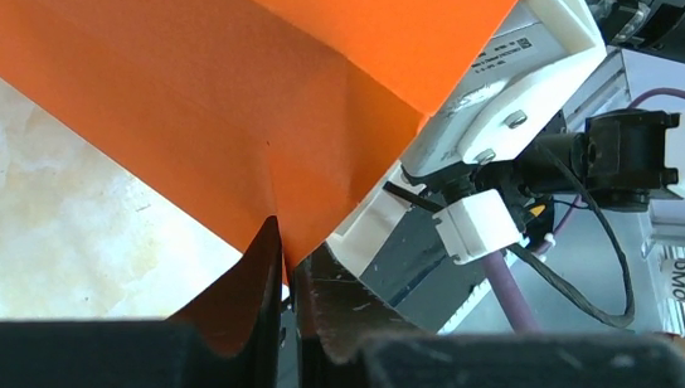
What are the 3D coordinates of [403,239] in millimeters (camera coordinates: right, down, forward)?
(51, 38, 475)

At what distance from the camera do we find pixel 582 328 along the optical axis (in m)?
0.71

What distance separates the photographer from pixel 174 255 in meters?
0.33

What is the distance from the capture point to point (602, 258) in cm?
74.4

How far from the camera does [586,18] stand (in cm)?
14.4

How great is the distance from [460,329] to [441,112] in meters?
0.42

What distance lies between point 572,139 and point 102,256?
0.44 m

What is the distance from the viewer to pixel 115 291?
0.30 metres

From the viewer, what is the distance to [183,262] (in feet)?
1.10

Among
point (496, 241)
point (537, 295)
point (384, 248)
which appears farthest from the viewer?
point (537, 295)

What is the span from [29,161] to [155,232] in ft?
0.27

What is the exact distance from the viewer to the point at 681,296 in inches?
35.55

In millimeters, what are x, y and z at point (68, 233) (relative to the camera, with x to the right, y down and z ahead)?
(-149, 22, 285)

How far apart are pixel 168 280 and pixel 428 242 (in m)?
0.25

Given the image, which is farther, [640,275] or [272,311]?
[640,275]

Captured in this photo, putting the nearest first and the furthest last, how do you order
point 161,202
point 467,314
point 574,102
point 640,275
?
point 161,202 → point 467,314 → point 574,102 → point 640,275

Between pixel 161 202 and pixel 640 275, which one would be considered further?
pixel 640 275

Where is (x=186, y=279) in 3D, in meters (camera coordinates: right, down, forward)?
(-0.098, 0.053, 0.337)

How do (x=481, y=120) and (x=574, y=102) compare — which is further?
(x=574, y=102)

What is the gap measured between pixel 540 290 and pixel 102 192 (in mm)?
499

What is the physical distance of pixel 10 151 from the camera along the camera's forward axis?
0.860 ft

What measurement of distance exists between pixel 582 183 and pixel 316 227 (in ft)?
1.56

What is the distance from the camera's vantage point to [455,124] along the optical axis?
0.15m
